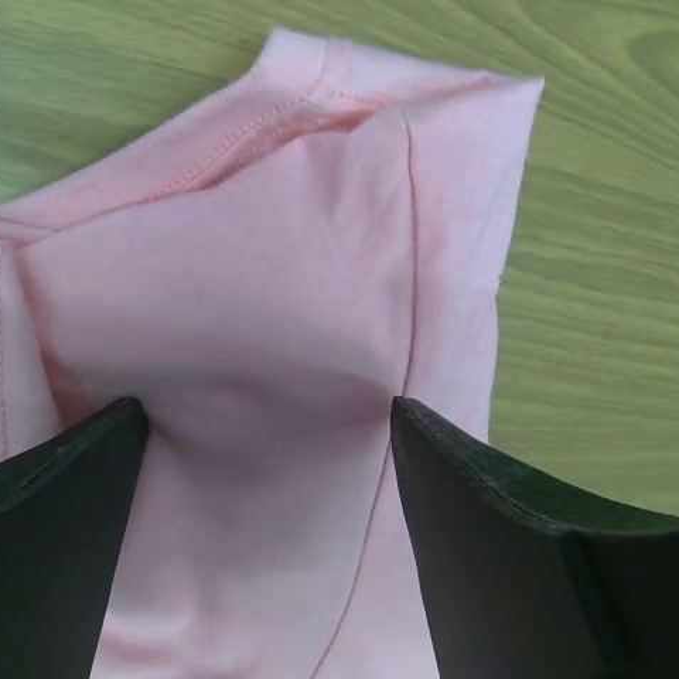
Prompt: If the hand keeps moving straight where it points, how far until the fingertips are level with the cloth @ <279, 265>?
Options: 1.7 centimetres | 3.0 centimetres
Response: 3.0 centimetres

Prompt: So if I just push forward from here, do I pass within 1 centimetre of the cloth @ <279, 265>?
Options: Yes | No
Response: No

